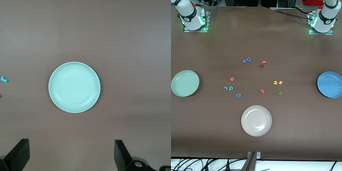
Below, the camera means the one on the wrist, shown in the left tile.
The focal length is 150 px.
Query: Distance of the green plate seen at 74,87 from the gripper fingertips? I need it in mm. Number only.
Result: 417
